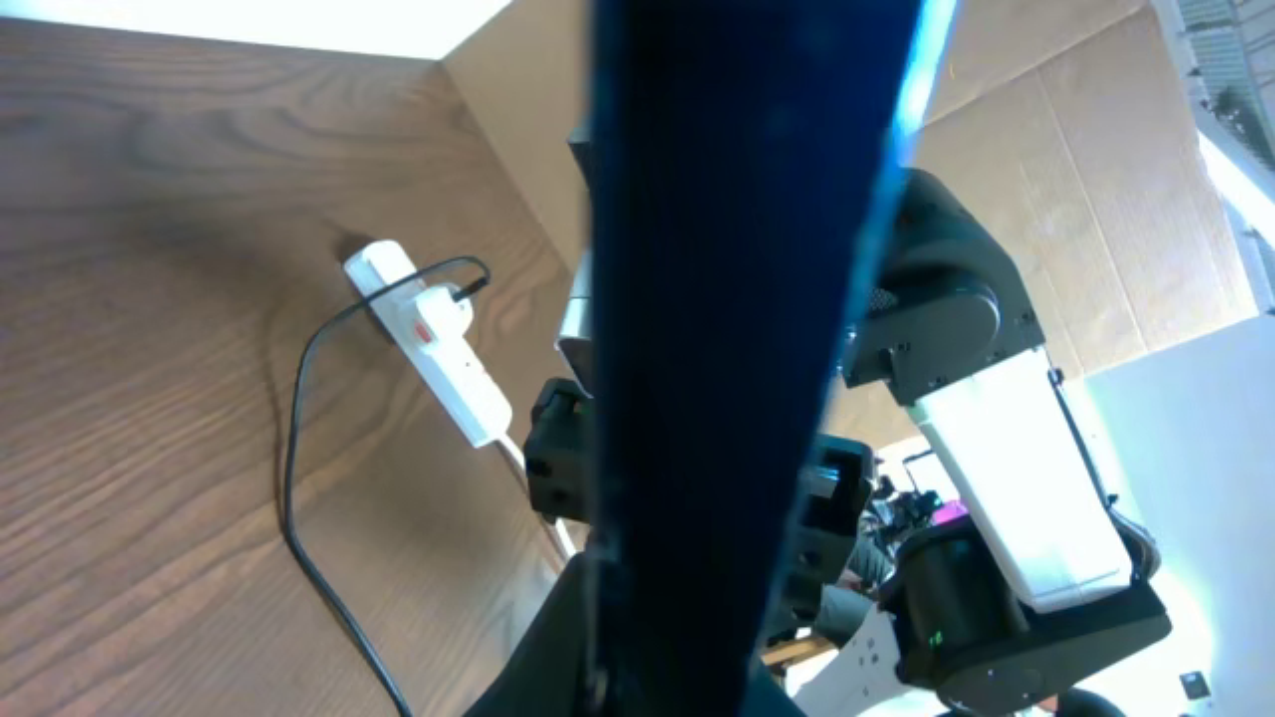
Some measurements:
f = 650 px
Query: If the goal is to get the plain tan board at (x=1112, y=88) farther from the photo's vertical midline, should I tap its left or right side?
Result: Left
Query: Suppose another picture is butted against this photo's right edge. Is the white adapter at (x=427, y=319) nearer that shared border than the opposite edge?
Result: No
